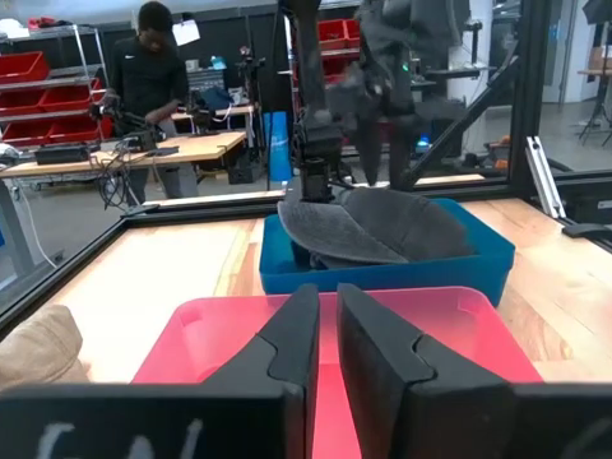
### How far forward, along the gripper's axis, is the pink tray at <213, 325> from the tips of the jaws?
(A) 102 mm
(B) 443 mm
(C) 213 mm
C

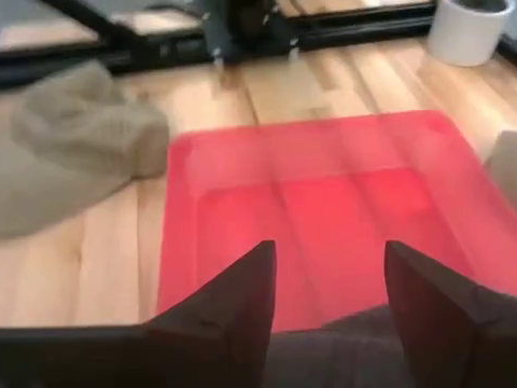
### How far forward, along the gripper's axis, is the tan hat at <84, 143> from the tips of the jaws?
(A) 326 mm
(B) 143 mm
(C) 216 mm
C

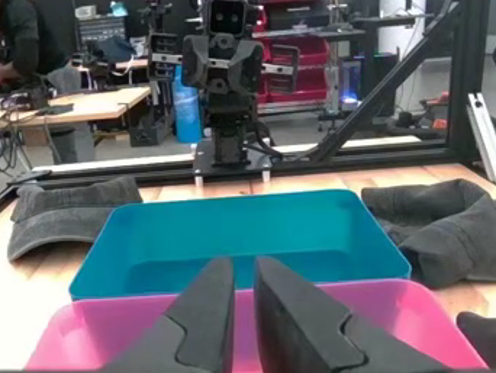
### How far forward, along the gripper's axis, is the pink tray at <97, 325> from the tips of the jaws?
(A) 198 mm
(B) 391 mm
A

